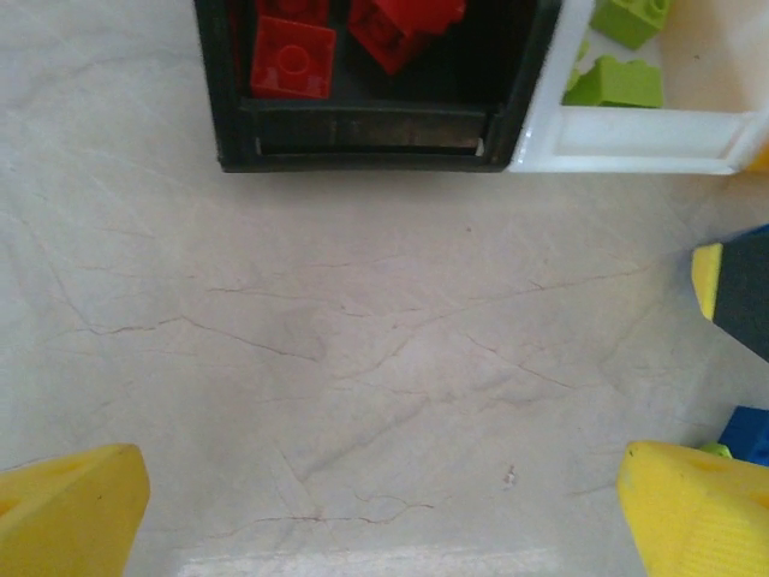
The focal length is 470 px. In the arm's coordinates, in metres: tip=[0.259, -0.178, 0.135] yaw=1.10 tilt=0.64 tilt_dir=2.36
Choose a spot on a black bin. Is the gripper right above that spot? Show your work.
Black bin: at (449, 113)
Spot straight below the gripper: (321, 411)
Offset right in the image ≈ 0.044 m
Offset up in the image ≈ 0.117 m
Image right, in the arm's axes = (cos(yaw), sin(yaw)) = (cos(1.10), sin(1.10)) = (0.454, 0.891)
Image up, in the arm's axes = (-sin(yaw), cos(yaw)) = (-0.891, 0.454)
Move = offset right × image right + offset up × image up = 0.044 × (0.454, 0.891) + 0.117 × (-0.891, 0.454) = (-0.084, 0.092) m
Target = tip + move = (0.259, -0.178) + (-0.084, 0.092) = (0.175, -0.086) m
Distance to move = √((-0.084)² + 0.092²) = 0.125 m
Lined up (within 0.02 m)? 0.125 ≥ 0.02, so no
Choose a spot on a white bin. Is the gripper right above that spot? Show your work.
White bin: at (711, 51)
Spot straight below the gripper: (321, 411)
Offset right in the image ≈ 0.182 m
Offset up in the image ≈ 0.168 m
Image right, in the arm's axes = (cos(yaw), sin(yaw)) = (cos(1.10), sin(1.10)) = (0.454, 0.891)
Image up, in the arm's axes = (-sin(yaw), cos(yaw)) = (-0.891, 0.454)
Move = offset right × image right + offset up × image up = 0.182 × (0.454, 0.891) + 0.168 × (-0.891, 0.454) = (-0.067, 0.238) m
Target = tip + move = (0.259, -0.178) + (-0.067, 0.238) = (0.192, 0.060) m
Distance to move = √((-0.067)² + 0.238²) = 0.247 m
Lined up (within 0.02 m)? 0.247 ≥ 0.02, so no
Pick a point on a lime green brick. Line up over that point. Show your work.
Lime green brick: at (613, 83)
Spot straight below the gripper: (321, 411)
Offset right in the image ≈ 0.126 m
Offset up in the image ≈ 0.144 m
Image right, in the arm's axes = (cos(yaw), sin(yaw)) = (cos(1.10), sin(1.10)) = (0.454, 0.891)
Image up, in the arm's axes = (-sin(yaw), cos(yaw)) = (-0.891, 0.454)
Move = offset right × image right + offset up × image up = 0.126 × (0.454, 0.891) + 0.144 × (-0.891, 0.454) = (-0.071, 0.178) m
Target = tip + move = (0.259, -0.178) + (-0.071, 0.178) = (0.188, 0.000) m
Distance to move = √((-0.071)² + 0.178²) = 0.192 m
Lined up before moving (within 0.02 m)? 0.192 ≥ 0.02, so no
